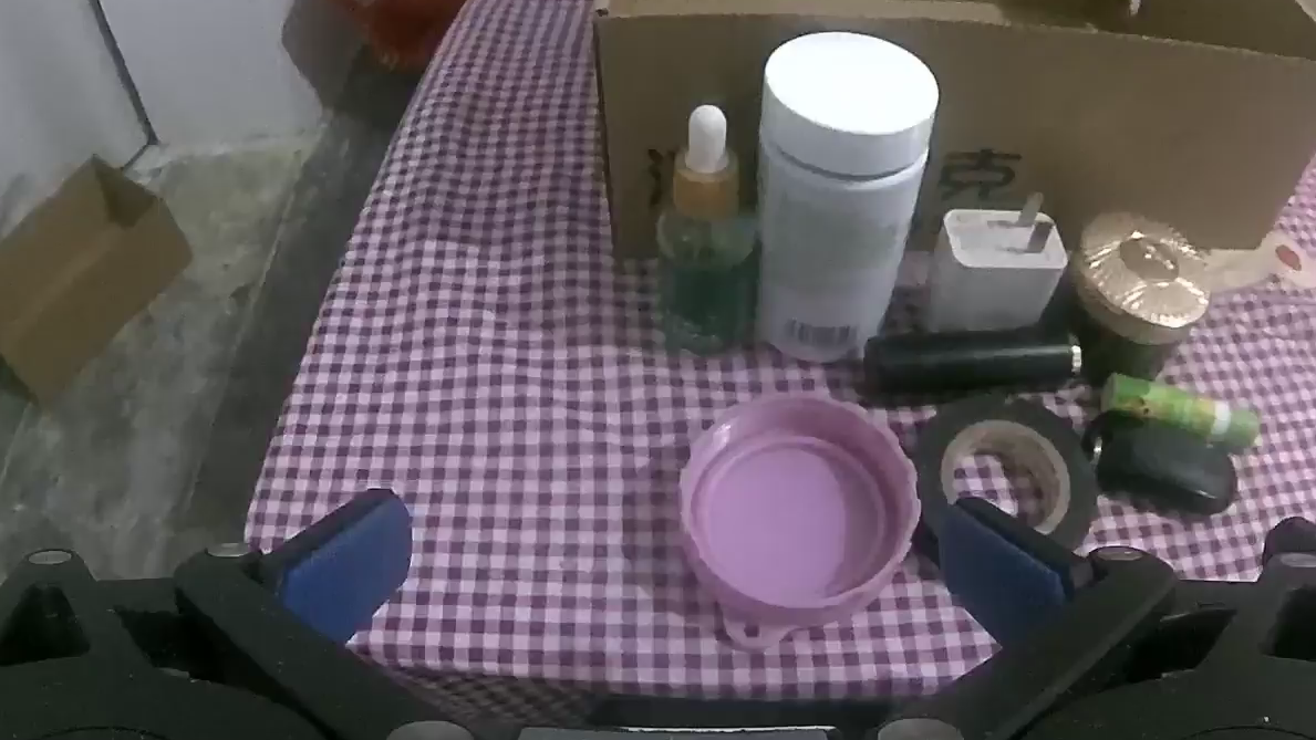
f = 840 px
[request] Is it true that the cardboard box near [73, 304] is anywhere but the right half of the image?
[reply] yes
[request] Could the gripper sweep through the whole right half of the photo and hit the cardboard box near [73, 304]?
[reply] no
